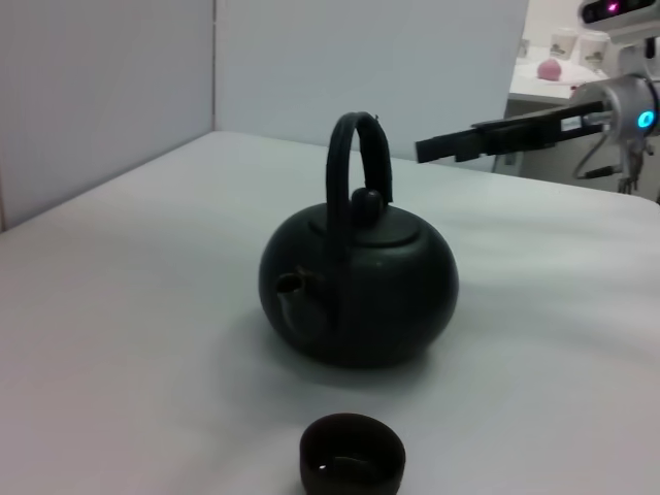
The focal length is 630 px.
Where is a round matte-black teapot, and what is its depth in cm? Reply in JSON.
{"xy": [358, 275], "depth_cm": 36.7}
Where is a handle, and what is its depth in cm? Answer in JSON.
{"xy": [374, 149], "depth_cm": 42.7}
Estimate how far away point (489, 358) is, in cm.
43.4
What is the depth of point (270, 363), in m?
0.410
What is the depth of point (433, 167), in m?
0.826
